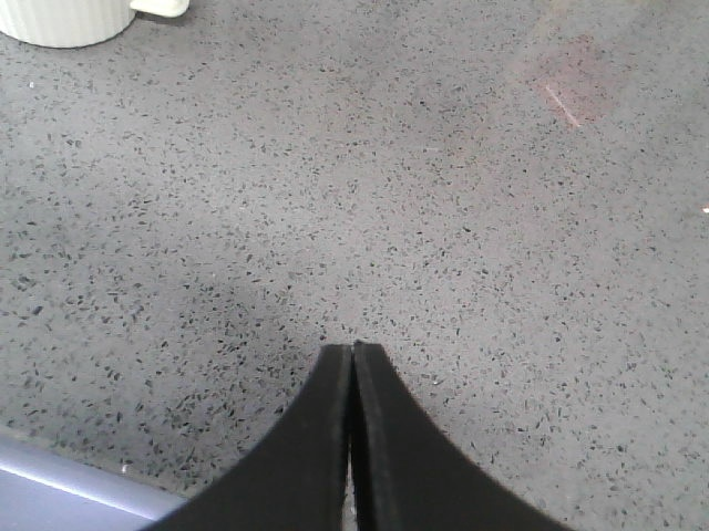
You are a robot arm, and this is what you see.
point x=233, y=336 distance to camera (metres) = 0.221
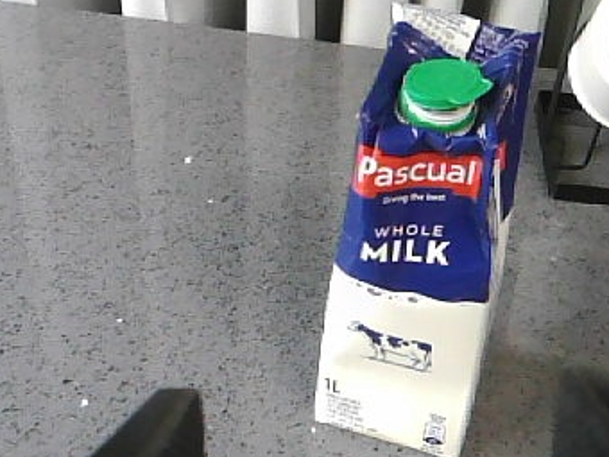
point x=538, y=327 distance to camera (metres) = 0.506
